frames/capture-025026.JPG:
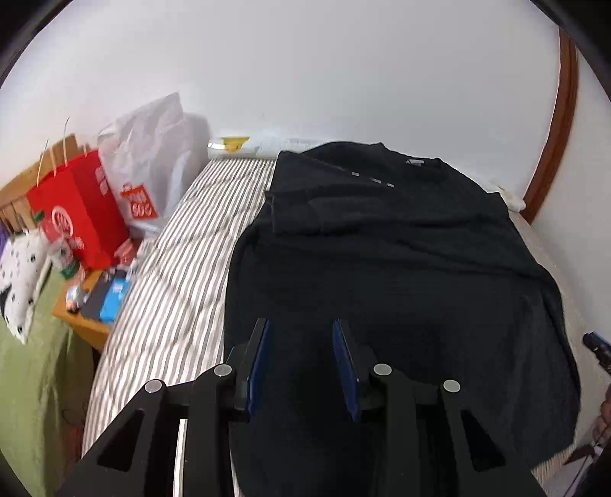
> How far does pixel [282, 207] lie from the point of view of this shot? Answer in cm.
Looks like 27.6 centimeters.
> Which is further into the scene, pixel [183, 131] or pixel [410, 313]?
Pixel [183, 131] is further.
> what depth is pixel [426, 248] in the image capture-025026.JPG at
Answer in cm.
Pixel [426, 248] in the image capture-025026.JPG sits about 27.2 centimeters away.
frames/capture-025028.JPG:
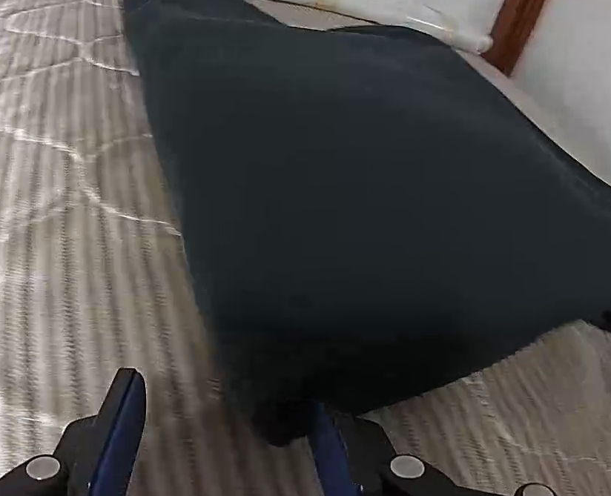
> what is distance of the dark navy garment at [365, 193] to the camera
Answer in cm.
16.5 centimeters from the camera.
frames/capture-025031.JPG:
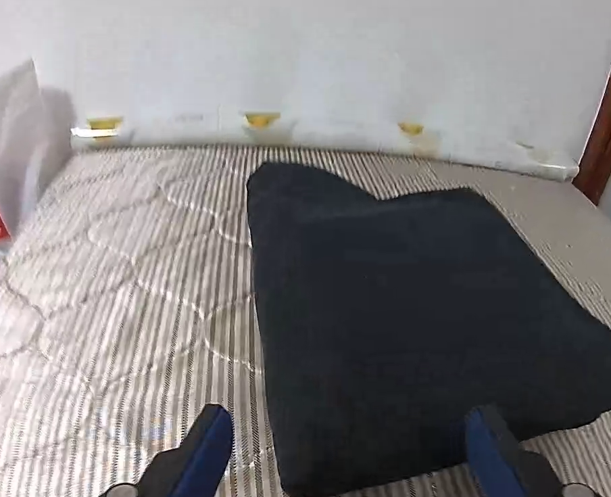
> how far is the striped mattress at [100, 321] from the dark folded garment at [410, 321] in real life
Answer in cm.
roughly 24.7 centimeters
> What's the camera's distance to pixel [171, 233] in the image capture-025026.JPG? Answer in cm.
Estimated at 27.6 centimeters.
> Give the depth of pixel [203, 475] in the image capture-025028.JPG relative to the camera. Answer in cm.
Somewhere near 12.1 centimeters.
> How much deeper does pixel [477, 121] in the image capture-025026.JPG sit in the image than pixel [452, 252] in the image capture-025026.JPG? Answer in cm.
My estimate is 9.9 centimeters.
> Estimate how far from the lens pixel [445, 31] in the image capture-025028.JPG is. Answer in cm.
Roughly 65.3 centimeters from the viewpoint.
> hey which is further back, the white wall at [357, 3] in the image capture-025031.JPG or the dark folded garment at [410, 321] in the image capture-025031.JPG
My answer is the white wall.
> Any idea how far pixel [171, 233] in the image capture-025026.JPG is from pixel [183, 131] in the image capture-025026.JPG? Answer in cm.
Looks like 25.9 centimeters.
